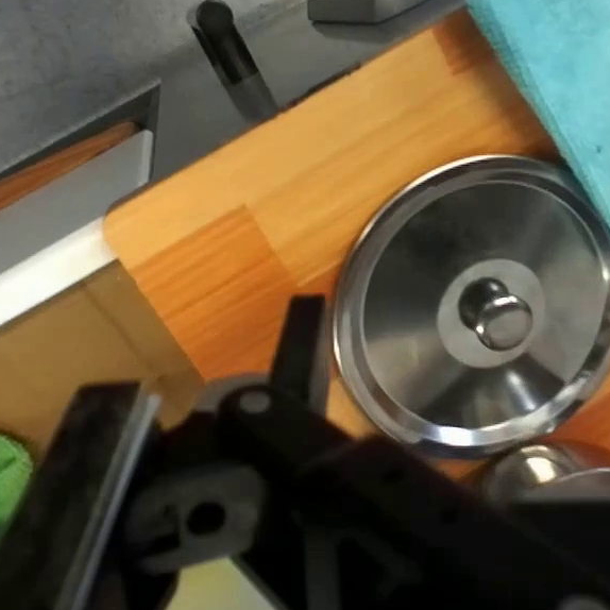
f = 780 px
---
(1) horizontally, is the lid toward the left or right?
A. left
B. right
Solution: B. right
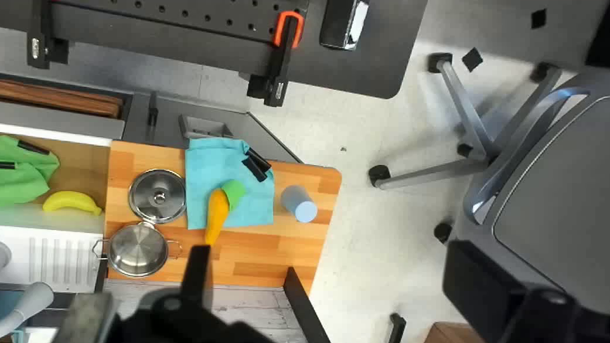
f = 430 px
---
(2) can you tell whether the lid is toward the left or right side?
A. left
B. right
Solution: A. left
